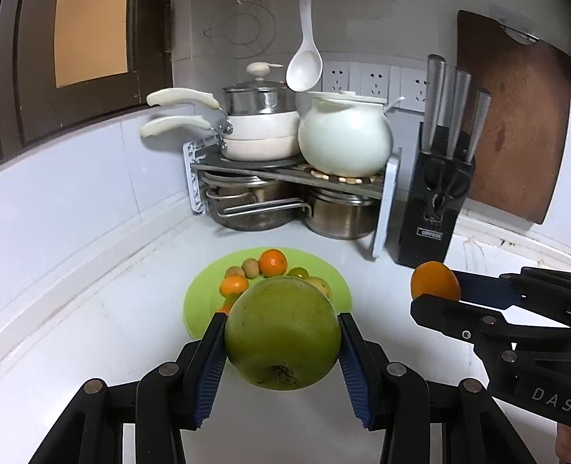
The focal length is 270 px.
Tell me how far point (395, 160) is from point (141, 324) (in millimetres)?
427

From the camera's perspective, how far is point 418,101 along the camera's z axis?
1.452ft

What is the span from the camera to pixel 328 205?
0.463m

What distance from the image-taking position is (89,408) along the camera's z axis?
47mm

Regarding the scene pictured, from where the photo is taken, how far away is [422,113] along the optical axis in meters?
0.455

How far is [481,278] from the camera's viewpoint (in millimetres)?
131

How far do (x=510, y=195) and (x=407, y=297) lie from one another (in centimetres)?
33.2

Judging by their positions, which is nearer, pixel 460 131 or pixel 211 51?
pixel 460 131

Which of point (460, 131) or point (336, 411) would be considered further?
point (460, 131)

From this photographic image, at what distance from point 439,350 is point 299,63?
50.7cm

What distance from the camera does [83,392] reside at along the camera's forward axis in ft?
0.174

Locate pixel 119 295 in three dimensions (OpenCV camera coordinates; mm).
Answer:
(-263, 96, 358)

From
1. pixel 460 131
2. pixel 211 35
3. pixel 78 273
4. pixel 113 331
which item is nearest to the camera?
pixel 460 131

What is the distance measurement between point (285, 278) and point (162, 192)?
481 millimetres

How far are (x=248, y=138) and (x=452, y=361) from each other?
0.461 m

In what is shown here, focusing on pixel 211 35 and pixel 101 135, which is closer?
pixel 101 135

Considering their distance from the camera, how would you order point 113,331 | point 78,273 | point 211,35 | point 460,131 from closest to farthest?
point 460,131
point 113,331
point 78,273
point 211,35

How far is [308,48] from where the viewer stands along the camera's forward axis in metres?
0.405

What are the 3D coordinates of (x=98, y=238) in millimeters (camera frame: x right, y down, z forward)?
(-329, 6, 392)

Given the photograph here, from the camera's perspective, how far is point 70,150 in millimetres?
305

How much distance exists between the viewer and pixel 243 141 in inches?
17.74

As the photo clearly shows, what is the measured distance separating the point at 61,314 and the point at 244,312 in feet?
1.376

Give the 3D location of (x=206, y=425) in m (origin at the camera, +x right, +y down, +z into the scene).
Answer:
(-0.077, 0.187, 0.203)
